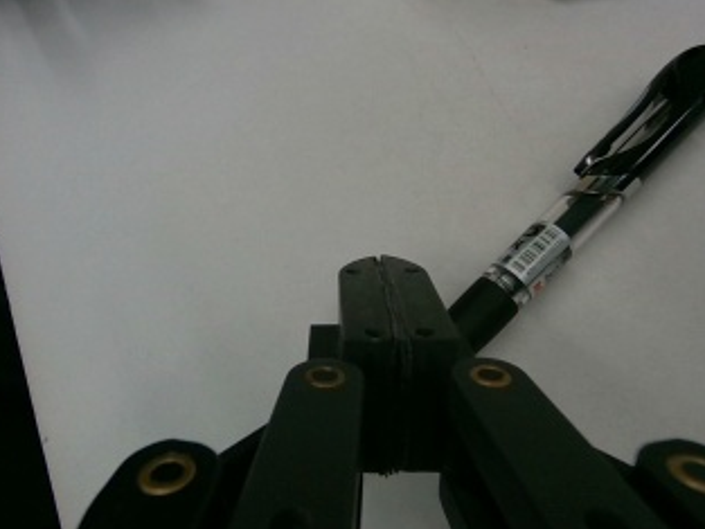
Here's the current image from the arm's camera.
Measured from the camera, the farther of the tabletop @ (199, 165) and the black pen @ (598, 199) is the tabletop.
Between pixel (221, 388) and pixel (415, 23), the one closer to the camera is pixel (221, 388).
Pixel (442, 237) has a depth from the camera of 13.0 cm.
